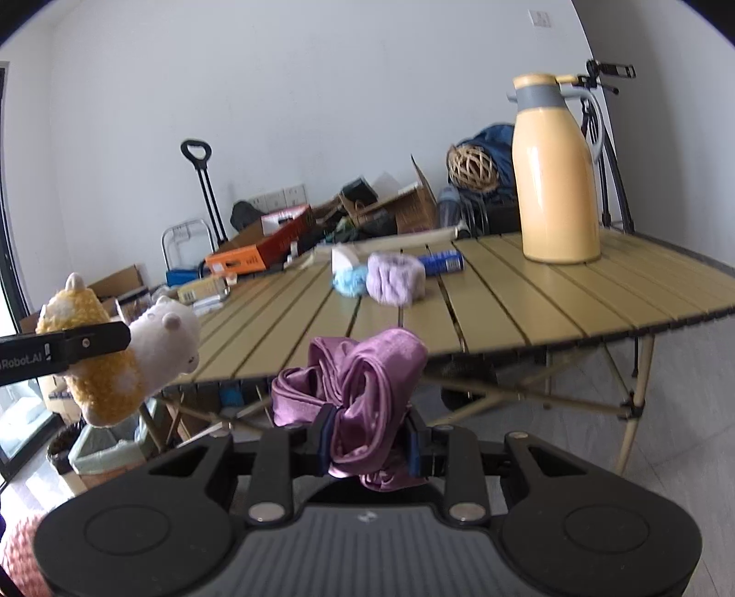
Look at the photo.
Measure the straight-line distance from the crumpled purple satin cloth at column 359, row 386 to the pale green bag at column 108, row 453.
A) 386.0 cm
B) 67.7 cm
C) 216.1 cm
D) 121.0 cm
B) 67.7 cm
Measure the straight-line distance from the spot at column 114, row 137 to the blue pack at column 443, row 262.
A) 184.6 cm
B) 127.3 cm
A) 184.6 cm
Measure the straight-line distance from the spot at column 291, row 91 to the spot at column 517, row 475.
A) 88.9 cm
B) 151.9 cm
B) 151.9 cm
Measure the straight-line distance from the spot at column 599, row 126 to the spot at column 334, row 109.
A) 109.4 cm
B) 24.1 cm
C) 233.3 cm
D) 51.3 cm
A) 109.4 cm
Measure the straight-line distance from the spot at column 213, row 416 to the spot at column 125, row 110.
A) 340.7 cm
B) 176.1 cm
B) 176.1 cm
